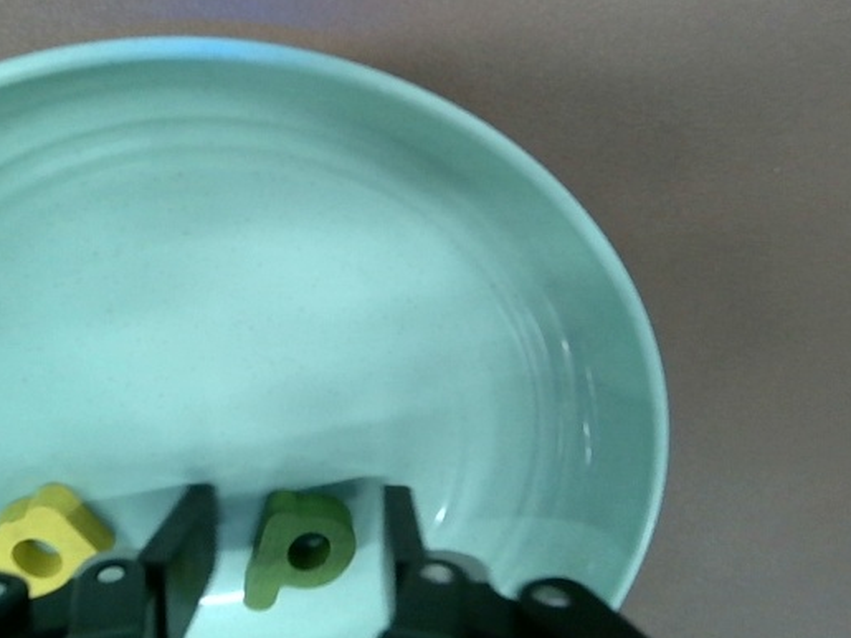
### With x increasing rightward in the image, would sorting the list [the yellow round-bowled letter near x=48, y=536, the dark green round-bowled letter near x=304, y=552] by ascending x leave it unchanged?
yes

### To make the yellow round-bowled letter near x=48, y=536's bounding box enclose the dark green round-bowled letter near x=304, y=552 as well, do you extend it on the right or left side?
right

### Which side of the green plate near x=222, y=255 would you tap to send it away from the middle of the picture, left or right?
right

